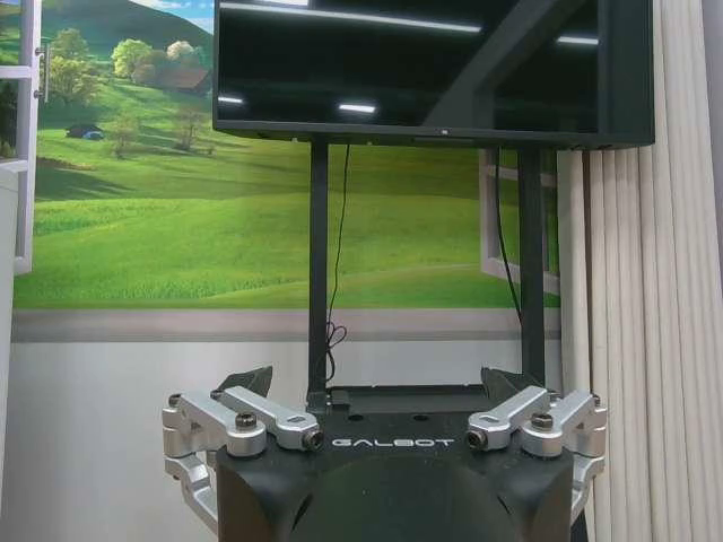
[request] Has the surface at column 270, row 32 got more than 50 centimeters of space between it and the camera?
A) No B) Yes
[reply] B
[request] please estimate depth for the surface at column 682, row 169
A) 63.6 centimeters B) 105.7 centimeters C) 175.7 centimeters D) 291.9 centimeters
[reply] B
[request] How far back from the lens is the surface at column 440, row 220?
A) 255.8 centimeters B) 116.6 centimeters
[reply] B
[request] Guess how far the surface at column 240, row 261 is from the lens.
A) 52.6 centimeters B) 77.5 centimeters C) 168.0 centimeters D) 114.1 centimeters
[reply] D
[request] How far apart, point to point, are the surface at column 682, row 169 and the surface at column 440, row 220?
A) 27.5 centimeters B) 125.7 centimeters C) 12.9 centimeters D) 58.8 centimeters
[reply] D
